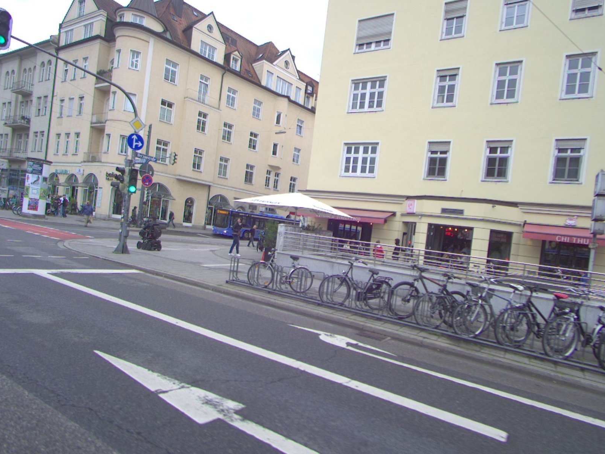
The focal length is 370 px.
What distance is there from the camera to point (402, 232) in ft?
65.7

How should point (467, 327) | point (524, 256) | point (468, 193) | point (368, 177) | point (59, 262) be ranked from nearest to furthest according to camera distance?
point (467, 327) → point (59, 262) → point (524, 256) → point (468, 193) → point (368, 177)

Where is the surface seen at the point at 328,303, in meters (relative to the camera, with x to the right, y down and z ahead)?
(0.57, 1.61, 8.06)

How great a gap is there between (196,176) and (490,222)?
30120 mm

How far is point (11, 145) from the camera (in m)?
47.6

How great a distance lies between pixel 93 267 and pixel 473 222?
15461 mm

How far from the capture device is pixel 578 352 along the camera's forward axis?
19.9 ft

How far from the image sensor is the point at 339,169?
22.5 meters

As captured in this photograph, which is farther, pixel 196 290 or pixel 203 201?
pixel 203 201

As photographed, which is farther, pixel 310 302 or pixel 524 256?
pixel 524 256

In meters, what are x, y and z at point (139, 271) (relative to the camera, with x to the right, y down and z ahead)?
(-4.50, 1.20, 10.36)

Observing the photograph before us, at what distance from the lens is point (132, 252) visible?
45.5ft

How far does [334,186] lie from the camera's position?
888 inches

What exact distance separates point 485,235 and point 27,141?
52.5 m

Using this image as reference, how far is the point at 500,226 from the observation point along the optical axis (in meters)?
17.1

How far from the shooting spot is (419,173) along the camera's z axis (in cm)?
1991

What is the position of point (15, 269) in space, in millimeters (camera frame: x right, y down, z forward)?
(-6312, 907, 8311)

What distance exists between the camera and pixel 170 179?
3796 centimetres

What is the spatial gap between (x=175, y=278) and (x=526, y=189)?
1586 cm

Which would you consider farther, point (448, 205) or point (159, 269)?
point (448, 205)

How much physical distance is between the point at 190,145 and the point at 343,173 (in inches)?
862

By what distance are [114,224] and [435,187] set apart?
26.8m

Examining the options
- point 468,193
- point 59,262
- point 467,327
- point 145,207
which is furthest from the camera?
point 145,207
